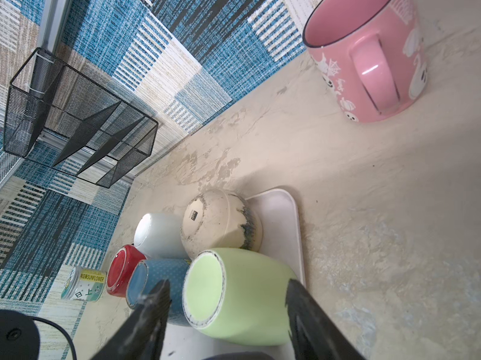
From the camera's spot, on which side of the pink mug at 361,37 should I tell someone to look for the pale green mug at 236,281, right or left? left
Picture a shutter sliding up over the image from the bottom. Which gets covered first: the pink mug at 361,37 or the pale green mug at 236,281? the pale green mug
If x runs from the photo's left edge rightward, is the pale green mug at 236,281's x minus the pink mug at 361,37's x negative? yes
